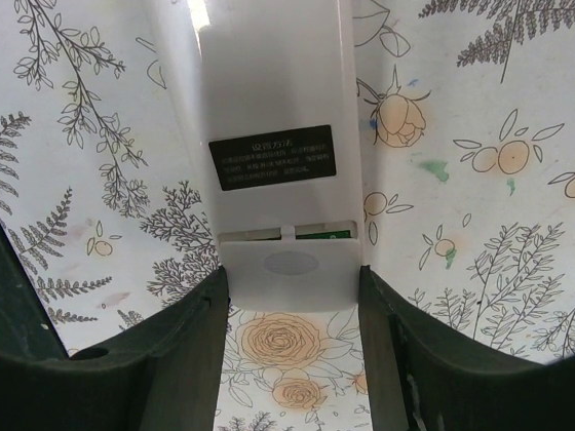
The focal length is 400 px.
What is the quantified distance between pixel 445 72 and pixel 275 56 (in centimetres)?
5.7

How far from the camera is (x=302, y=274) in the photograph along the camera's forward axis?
0.465 ft

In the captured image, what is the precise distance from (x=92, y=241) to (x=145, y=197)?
0.033 meters

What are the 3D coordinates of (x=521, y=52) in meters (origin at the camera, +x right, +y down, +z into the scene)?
(0.072, -0.050, 0.123)

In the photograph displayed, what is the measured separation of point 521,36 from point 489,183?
0.162ft

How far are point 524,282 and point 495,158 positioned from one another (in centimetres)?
6.4

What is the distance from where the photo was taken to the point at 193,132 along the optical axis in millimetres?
117

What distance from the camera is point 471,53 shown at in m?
0.123

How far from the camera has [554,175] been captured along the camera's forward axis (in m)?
0.143

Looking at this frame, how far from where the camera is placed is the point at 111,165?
0.147 meters

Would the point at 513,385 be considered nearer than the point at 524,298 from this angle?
Yes

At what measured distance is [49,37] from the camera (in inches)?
4.96

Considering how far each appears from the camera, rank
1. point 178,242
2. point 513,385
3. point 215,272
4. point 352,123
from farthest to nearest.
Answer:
point 178,242
point 215,272
point 352,123
point 513,385

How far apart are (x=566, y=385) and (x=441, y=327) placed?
0.181 ft

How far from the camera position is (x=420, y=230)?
157 millimetres

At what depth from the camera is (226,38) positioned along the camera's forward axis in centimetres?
10.3

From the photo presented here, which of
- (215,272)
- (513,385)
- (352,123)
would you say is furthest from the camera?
(215,272)

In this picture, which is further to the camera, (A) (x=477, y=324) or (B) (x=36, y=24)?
(A) (x=477, y=324)

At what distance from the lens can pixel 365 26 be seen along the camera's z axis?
0.121 metres

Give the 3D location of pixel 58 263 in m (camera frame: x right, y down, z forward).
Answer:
(-0.097, 0.020, 0.172)

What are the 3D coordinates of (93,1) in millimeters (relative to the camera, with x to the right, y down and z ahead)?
(-57, -63, 120)

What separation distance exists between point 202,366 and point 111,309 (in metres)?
0.105

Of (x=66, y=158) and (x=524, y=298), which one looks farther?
(x=524, y=298)
